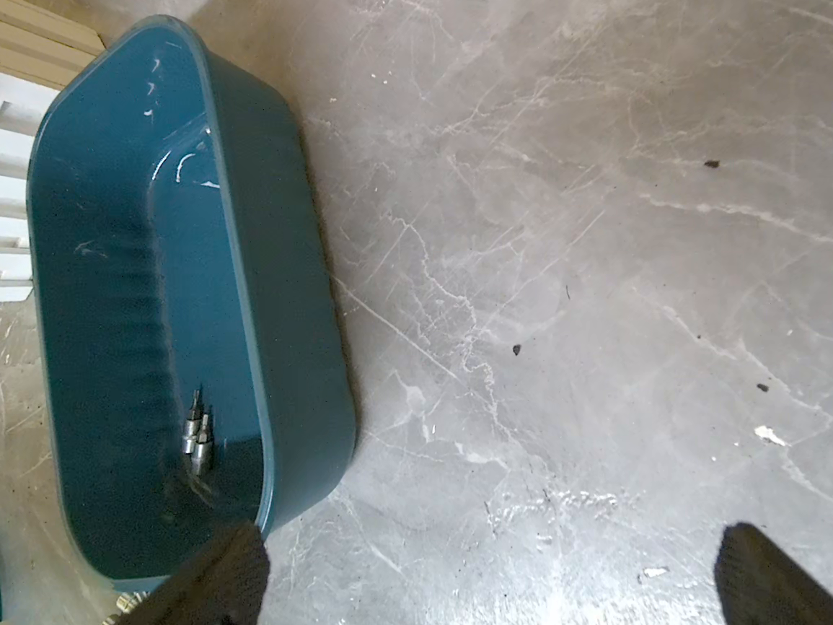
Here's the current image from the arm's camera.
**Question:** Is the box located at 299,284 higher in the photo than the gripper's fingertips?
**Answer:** Yes.

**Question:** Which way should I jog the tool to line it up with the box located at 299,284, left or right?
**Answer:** It's left for the box located at 299,284.

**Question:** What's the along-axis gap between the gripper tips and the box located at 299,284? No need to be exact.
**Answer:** Around 14 centimeters forward.

